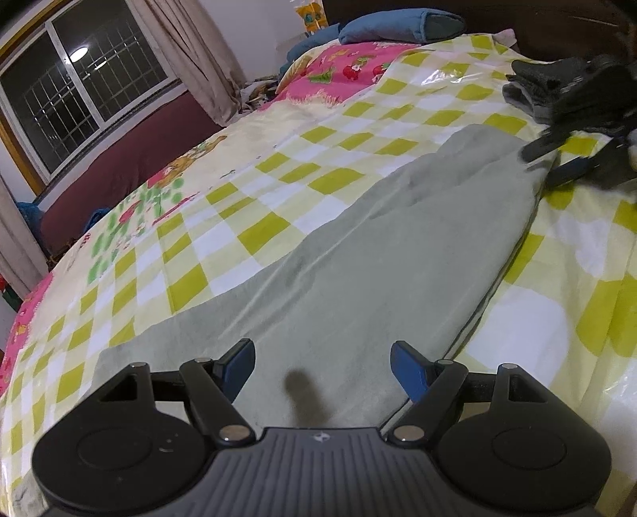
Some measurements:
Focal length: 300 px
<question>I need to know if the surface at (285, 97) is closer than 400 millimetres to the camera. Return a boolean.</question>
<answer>False</answer>
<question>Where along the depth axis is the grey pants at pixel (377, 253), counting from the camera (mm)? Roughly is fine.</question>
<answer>232 millimetres.</answer>
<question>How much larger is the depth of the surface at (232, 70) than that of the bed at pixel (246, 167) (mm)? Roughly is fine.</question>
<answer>1156 millimetres.</answer>
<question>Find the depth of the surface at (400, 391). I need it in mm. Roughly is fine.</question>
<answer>149 millimetres.</answer>
